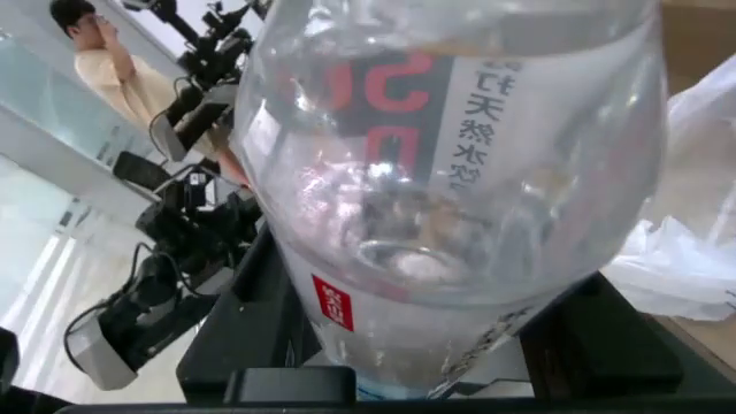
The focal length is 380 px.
* **pixel <225, 87> range from camera:** 1114 mm
* **closer: pixel <160, 342> or pixel <733, 190>:** Pixel <733, 190>
* **pixel <199, 246> range from camera:** 586 mm
